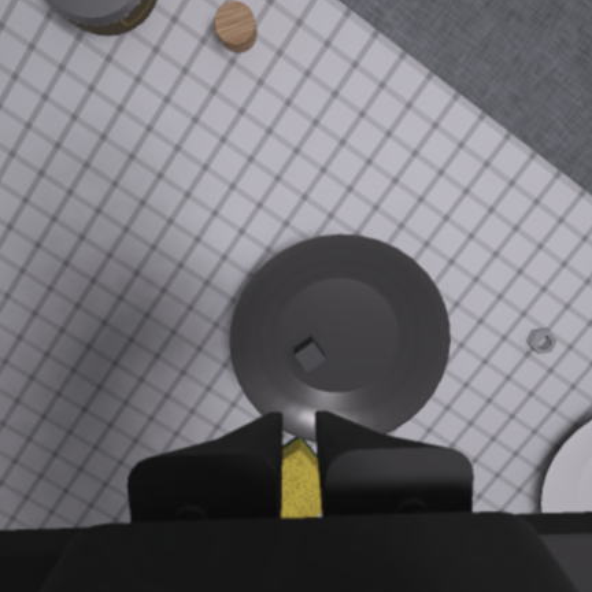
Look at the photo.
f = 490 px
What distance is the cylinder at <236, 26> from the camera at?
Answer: Roughly 342 mm from the viewpoint.
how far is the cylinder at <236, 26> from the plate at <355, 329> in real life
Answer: Around 254 mm, point to point.
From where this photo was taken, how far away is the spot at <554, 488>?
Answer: I'd say 448 mm.
